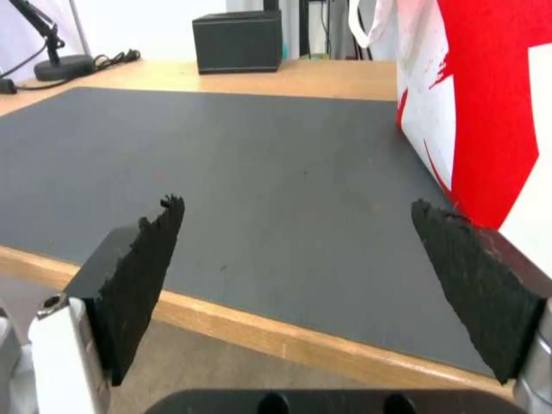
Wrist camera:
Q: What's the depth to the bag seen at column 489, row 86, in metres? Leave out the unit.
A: 0.203
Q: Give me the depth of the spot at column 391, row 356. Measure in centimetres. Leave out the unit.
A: 18.7
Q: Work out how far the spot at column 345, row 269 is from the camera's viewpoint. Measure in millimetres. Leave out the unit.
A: 241
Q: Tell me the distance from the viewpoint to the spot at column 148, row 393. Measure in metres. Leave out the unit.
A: 1.071
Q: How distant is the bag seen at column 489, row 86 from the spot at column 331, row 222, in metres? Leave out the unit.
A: 0.151
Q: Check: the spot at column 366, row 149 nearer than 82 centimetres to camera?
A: Yep
